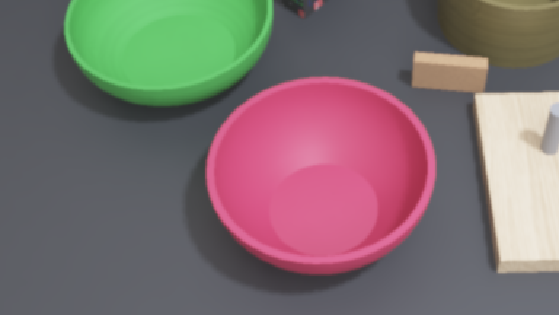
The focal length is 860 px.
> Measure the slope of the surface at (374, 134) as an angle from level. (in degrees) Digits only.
56
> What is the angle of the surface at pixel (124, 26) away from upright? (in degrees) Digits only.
55
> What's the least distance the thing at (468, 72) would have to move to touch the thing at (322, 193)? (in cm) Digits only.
6.2
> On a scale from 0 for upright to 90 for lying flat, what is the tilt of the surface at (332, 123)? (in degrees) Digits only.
35
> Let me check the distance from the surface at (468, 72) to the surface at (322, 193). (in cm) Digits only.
14.7
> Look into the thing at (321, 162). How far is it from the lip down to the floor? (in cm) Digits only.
5.4
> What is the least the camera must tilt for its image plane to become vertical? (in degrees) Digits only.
53
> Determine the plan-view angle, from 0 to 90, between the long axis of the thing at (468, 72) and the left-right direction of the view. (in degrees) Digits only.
11
